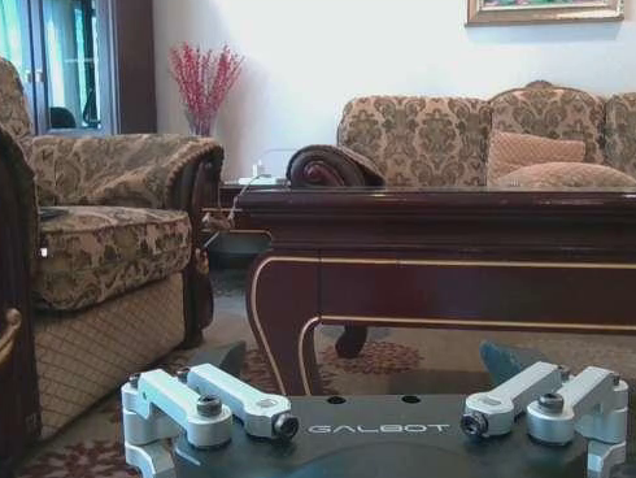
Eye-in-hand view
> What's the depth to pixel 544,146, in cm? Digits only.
232.0
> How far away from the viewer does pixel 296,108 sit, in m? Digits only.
2.867
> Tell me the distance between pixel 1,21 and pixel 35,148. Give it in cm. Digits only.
169.1
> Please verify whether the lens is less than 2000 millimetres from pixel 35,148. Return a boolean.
True
